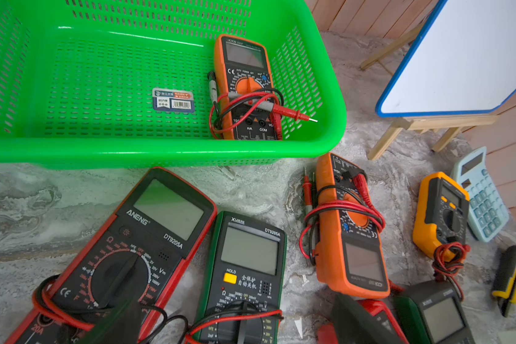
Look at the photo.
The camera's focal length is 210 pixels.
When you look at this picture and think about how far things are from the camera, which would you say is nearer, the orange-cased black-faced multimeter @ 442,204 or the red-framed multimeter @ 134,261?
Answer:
The red-framed multimeter is in front.
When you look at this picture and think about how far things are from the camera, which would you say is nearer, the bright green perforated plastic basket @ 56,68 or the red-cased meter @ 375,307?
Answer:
The red-cased meter is in front.
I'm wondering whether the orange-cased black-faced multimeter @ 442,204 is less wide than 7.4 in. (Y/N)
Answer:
Y.
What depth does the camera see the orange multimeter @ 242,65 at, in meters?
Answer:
Its depth is about 0.28 m.
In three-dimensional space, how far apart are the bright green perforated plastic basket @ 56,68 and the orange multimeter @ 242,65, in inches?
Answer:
It comes to 9 in.
